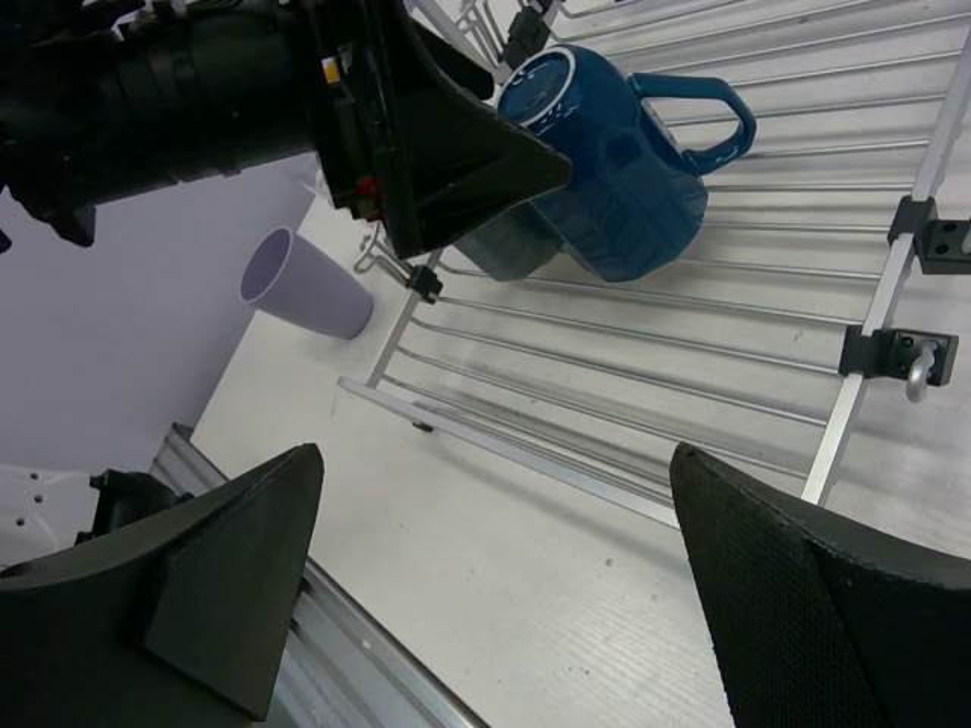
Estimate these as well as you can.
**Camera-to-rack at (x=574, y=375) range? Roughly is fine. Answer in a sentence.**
Its depth is about 401 millimetres.

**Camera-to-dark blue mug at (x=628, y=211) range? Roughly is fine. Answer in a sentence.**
Its depth is about 295 millimetres.

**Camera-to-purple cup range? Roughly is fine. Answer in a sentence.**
Its depth is about 513 millimetres.

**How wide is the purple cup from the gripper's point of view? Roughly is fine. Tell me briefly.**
69 millimetres wide.

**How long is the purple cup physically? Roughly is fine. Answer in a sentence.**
It's about 122 millimetres long.

